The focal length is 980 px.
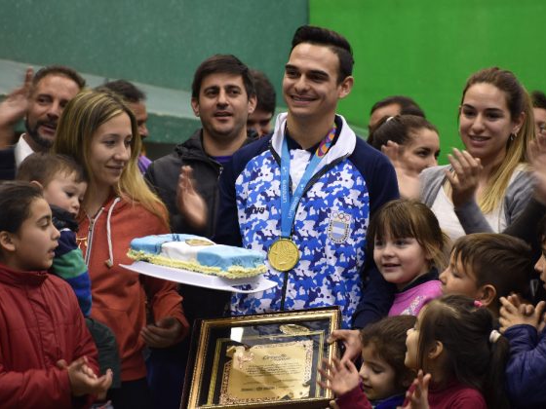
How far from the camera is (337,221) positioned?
3869 millimetres

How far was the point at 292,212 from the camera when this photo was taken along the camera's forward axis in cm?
388

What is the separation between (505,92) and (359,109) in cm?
614

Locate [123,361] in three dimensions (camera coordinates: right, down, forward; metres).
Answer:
(-0.64, 0.68, 4.23)

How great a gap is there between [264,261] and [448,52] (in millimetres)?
6796

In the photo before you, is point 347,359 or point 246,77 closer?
point 347,359

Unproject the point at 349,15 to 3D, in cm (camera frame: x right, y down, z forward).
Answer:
(83, -206, 1059)

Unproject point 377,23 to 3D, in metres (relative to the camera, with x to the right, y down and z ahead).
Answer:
(1.13, -1.95, 10.50)

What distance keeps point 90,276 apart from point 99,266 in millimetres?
58

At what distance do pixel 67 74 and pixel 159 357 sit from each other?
177 centimetres

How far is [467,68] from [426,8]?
80 centimetres

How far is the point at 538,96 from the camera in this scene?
720cm

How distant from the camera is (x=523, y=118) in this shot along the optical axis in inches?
177

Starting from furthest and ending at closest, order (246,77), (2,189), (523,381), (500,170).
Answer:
(246,77) → (500,170) → (2,189) → (523,381)

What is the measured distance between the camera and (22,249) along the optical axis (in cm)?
366

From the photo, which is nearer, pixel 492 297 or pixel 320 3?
pixel 492 297

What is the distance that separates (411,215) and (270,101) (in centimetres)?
270

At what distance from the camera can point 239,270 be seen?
3.63 meters

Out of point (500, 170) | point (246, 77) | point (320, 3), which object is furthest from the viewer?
point (320, 3)

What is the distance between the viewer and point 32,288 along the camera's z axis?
3.65 metres

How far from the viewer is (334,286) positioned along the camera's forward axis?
3.85m

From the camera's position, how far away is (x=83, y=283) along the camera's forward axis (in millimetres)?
3893
